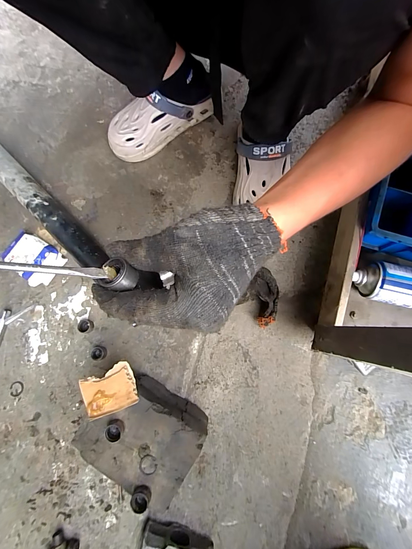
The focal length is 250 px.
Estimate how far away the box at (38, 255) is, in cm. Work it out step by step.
Opposite edges: (12, 241), (53, 278)
Real size: about 11.0 cm
Size in pixels = sqrt((53 - 12)^2 + (278 - 241)^2) = 55 px
Depth = focal length * real size / size in pixels = 250 * 11.0 / 55 = 50.0 cm
